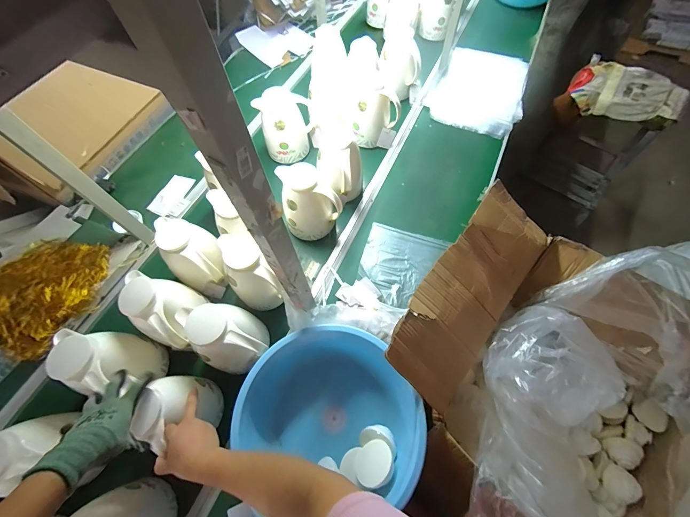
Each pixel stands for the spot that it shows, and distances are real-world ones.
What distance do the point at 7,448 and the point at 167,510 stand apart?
1.003ft

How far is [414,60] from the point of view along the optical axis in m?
1.056

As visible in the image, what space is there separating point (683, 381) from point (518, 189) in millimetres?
1223

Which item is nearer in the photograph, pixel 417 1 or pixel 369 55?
pixel 369 55

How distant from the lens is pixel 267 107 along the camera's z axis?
0.927 m

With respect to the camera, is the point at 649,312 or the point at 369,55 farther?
the point at 369,55

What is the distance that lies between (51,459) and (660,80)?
7.523ft

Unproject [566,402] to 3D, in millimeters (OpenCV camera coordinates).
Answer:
(427, 278, 573)

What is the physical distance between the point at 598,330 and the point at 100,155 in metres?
1.622

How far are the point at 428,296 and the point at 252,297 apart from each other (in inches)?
16.61

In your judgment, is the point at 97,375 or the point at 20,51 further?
the point at 97,375

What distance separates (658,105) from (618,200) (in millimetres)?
687

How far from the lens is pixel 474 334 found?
671 mm

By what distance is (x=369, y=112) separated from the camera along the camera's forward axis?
3.224 feet

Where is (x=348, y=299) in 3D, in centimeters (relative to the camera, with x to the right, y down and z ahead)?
(1.0, 11.2, 81.7)

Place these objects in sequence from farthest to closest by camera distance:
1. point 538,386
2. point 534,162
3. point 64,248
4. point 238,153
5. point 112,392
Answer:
1. point 534,162
2. point 64,248
3. point 538,386
4. point 112,392
5. point 238,153

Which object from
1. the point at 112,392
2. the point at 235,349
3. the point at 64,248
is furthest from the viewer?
the point at 64,248

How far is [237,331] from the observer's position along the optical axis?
0.623 m

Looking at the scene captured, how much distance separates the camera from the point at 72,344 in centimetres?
58.0

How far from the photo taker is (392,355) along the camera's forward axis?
561 mm

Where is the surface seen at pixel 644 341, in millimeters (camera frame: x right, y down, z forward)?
(717, 199, 712)

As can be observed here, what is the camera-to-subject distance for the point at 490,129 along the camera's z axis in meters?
1.118

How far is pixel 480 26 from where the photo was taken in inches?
66.95
